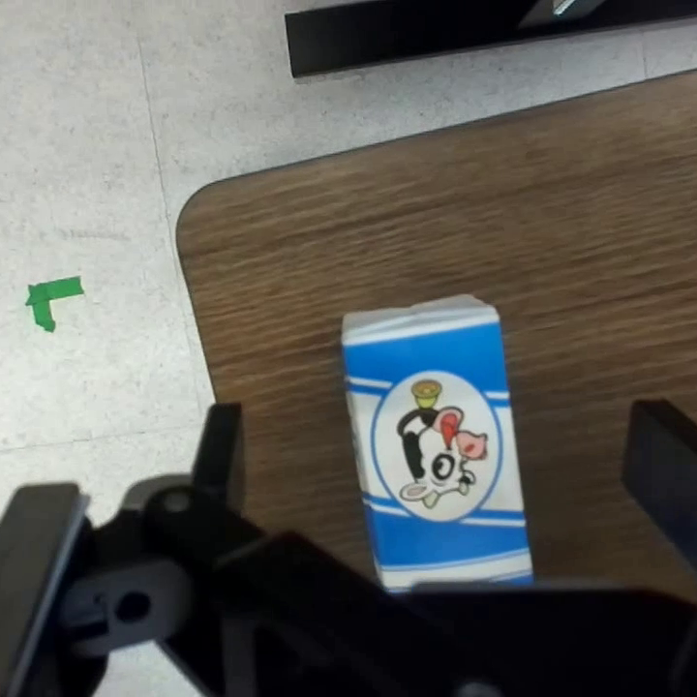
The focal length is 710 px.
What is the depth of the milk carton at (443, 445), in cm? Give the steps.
Actual span ≈ 3.8 cm
Endpoints: (356, 457), (514, 436)
Apparent span = √((514 - 356)² + (457 - 436)²) = 159 px
Depth = focal length · actual span / apparent span = 710 · 3.8 / 159 = 17.0 cm
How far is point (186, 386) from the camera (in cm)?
90.8
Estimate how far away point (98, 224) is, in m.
0.881
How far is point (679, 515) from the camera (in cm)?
14.0
